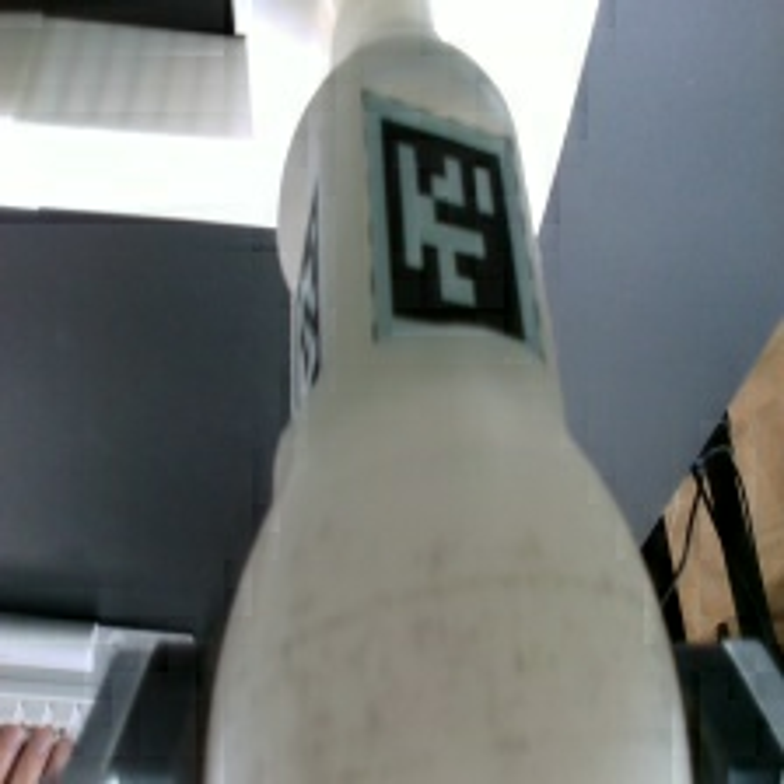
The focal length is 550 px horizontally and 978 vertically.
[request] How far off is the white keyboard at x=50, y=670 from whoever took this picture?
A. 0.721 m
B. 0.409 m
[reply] B
